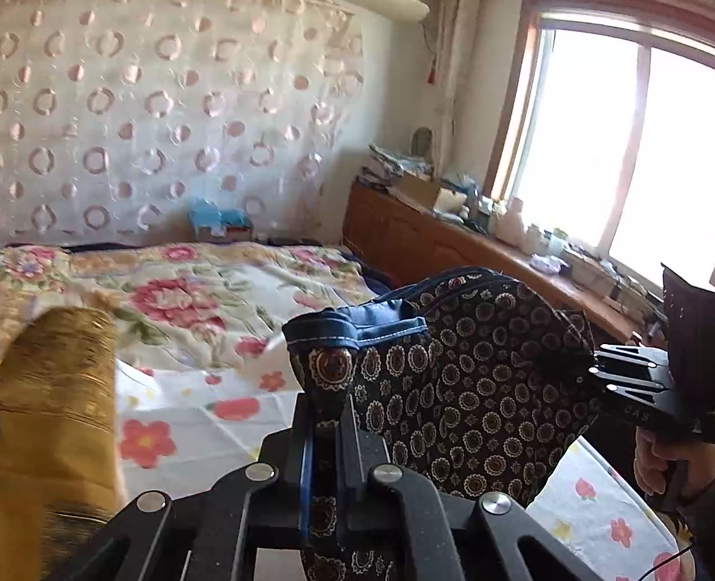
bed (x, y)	(197,301)
